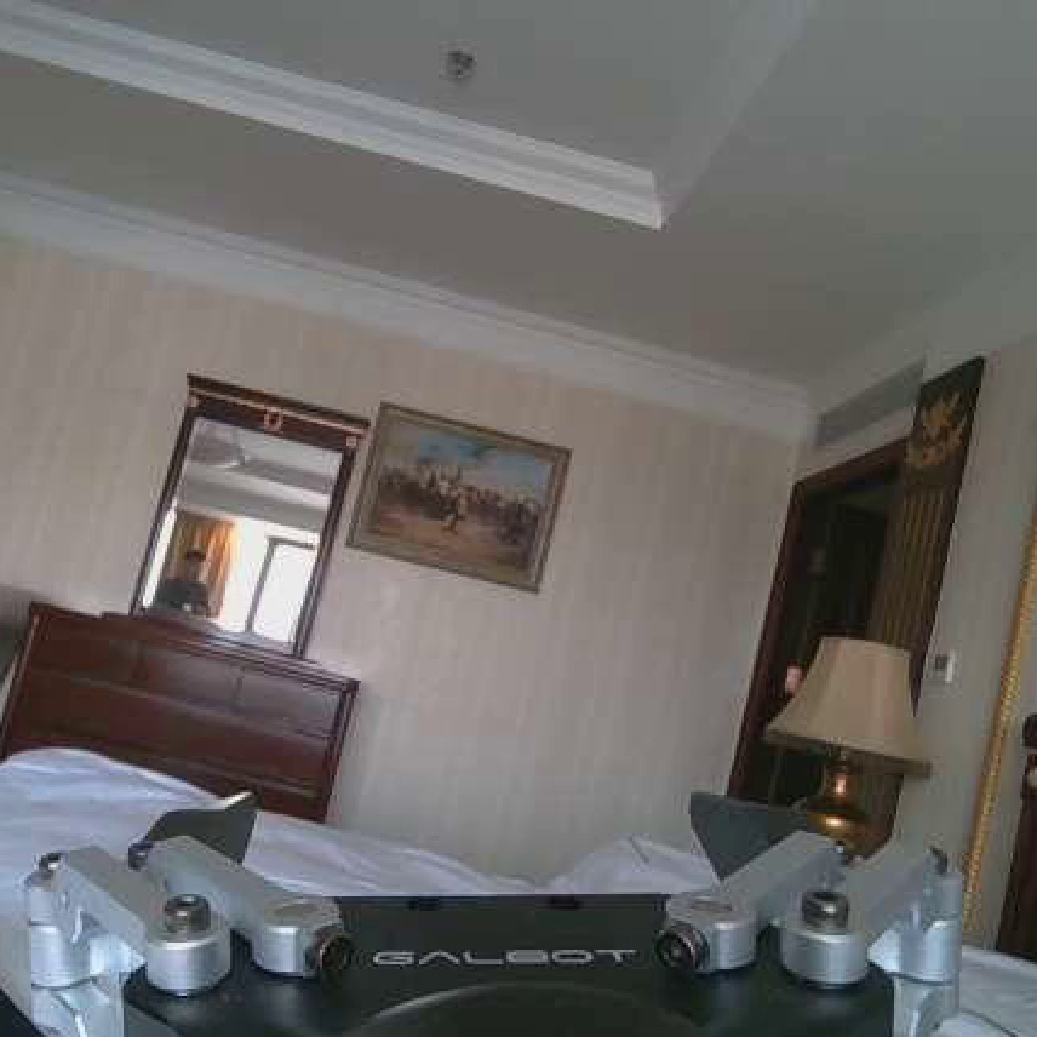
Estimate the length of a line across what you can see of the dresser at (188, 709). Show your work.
True span ≈ 109.8 cm
Opposite edges: (15, 675), (343, 740)
Span in the image = √((343 − 15)² + (740 − 675)²) = 334 px
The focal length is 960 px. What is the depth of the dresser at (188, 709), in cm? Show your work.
Depth = focal length × true span / span in the image = 960 × 109.8 / 334 = 315.6 cm
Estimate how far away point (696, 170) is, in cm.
256.4
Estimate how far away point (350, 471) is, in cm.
366.1
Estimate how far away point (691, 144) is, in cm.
255.9
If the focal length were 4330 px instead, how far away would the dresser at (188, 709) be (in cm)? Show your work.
Depth = focal length × true span / span in the image = 4330 × 109.8 / 334 = 1423.5 cm
